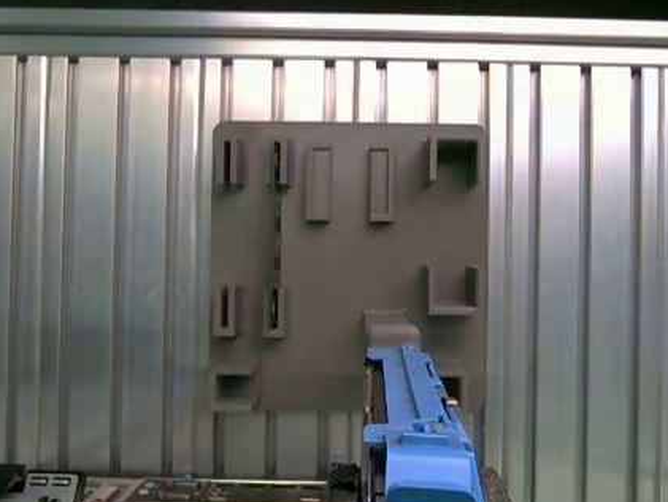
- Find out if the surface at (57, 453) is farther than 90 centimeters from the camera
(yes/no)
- no
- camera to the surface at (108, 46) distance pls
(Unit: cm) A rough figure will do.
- 49 centimeters
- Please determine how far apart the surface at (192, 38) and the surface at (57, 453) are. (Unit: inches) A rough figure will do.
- 13 inches
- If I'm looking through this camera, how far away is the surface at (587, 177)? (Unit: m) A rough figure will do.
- 0.47 meters
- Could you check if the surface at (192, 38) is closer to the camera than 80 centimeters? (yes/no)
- yes
